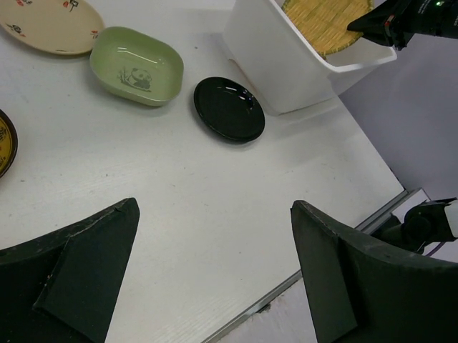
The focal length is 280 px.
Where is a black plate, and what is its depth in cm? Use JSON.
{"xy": [227, 108], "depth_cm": 53.7}
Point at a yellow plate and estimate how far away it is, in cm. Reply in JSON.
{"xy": [56, 26], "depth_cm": 45.0}
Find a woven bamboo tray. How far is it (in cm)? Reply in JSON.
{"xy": [322, 21], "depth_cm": 54.9}
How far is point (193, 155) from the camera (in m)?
0.459
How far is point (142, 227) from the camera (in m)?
0.367
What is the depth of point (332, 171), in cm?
60.7
